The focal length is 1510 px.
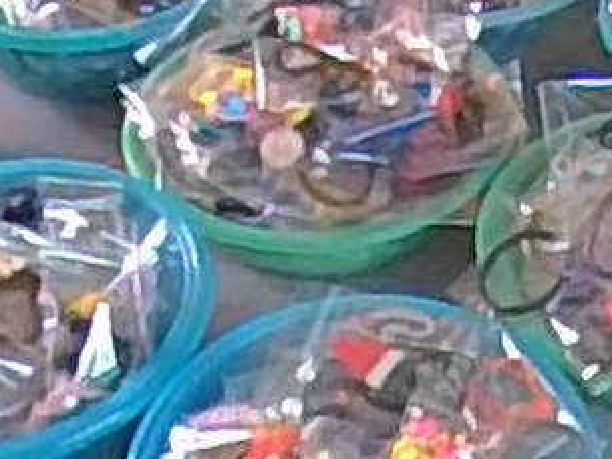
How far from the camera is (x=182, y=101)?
2.944 ft

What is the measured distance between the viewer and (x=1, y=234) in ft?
2.814

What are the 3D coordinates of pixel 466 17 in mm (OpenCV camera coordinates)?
(102, -135, 949)

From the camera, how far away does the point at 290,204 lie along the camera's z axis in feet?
2.859

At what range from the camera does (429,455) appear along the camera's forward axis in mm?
710

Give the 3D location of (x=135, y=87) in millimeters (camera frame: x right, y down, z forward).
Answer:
(-105, -88, 945)

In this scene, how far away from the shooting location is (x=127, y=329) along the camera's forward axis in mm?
798

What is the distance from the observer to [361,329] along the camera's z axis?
78.4 cm

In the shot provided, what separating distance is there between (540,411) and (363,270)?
170 mm

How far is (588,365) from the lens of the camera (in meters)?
0.778

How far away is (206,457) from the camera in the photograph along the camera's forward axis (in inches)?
29.20

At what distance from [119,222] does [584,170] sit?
0.267 metres

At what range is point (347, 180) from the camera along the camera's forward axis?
0.882 m

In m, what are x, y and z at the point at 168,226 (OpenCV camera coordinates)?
(-0.076, -0.002, 0.852)
